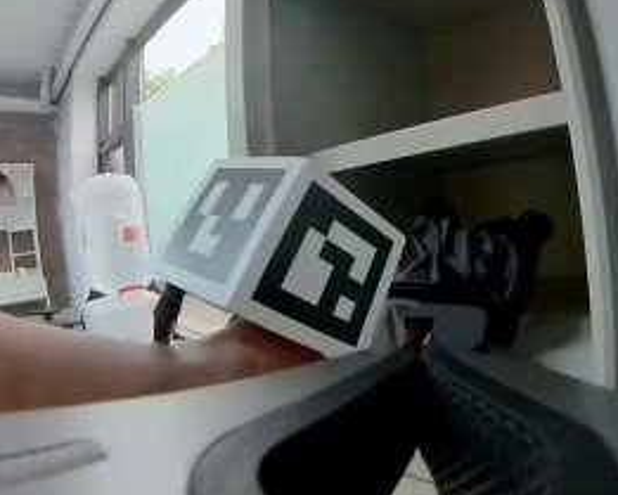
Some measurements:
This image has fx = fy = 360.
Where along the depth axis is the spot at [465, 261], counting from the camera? Somewhere near 10.0 in.
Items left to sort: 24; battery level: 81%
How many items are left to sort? There are 24 items left to sort.
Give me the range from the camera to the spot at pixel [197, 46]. Roughly 71.1 in.
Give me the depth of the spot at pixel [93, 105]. It's roughly 116.8 in from the lens.
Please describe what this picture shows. The picture shows a close view from a gripper with black fingers near a white shelving unit holding a dark, crumpled item, with a white cube bearing black-and-white square markers and a person's bare arm in front of it and a bright window behind.
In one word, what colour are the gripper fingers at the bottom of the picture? Black.
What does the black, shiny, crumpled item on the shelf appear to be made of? It appears to be made of a thin, flexible material such as plastic or glossy fabric.
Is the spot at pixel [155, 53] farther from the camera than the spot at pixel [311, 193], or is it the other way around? The spot at pixel [155, 53] lies farther out.
